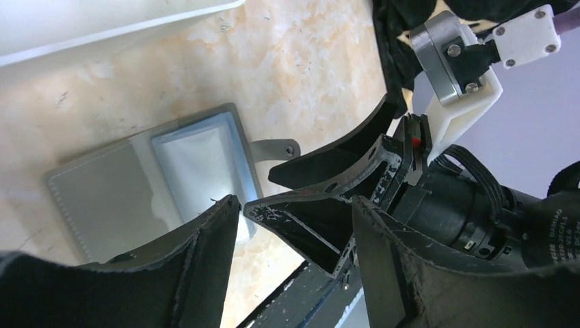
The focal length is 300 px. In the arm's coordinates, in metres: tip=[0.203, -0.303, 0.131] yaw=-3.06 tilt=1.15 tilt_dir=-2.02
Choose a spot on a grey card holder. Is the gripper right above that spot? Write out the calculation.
Grey card holder: pixel (135, 188)
Going straight down, the gripper lands at: (178, 192)
Offset right in the image ≈ -0.032 m
Offset up in the image ≈ 0.005 m
Image right, in the arm's axes = (cos(yaw), sin(yaw)) = (cos(-3.06), sin(-3.06)) = (-0.997, -0.082)
Image up, in the arm's axes = (-sin(yaw), cos(yaw)) = (0.082, -0.997)
Move = offset right * image right + offset up * image up = -0.032 * (-0.997, -0.082) + 0.005 * (0.082, -0.997) = (0.032, -0.002) m
Goal = tip + move = (0.203, -0.303) + (0.032, -0.002) = (0.235, -0.305) m
Distance to move = sqrt(0.032^2 + (-0.002)^2) = 0.032 m
Lined up (within 0.02 m)? 0.032 >= 0.02, so no
